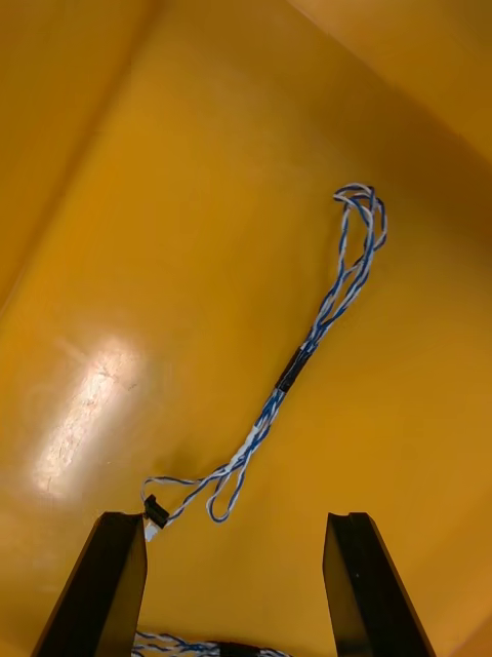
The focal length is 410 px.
1. Could you check if pixel (166, 229) is closer to the camera than 90 mm?
no
2. Need the farther of pixel (270, 170) and pixel (476, 503) from the camera.
pixel (476, 503)
3. In this image, is pixel (76, 174) over 300 mm away from the camera?
no
